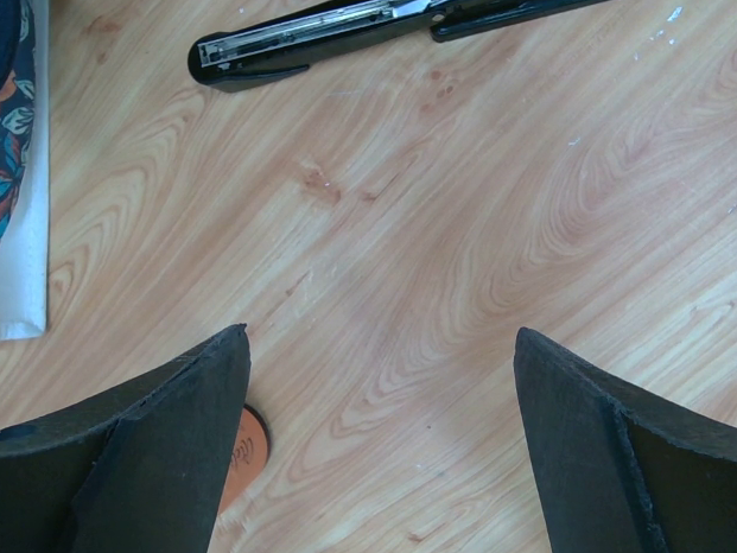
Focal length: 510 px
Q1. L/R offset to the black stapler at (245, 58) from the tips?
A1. My estimate is 7.8 cm to the left.

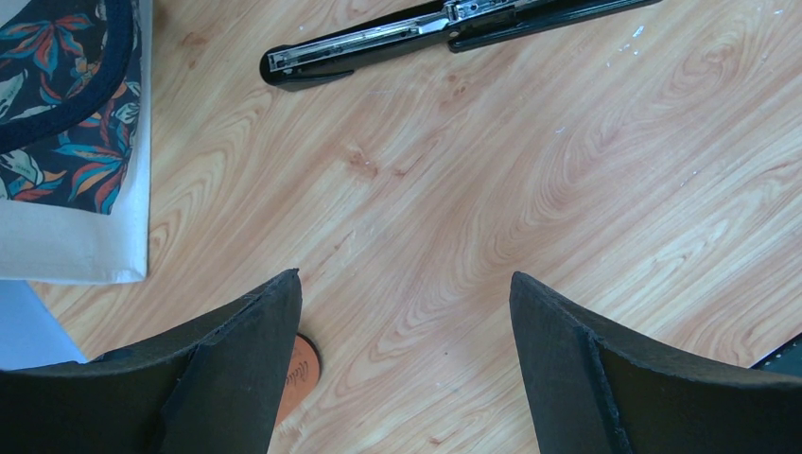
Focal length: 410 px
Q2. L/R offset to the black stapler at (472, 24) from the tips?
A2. My estimate is 4.3 cm to the right.

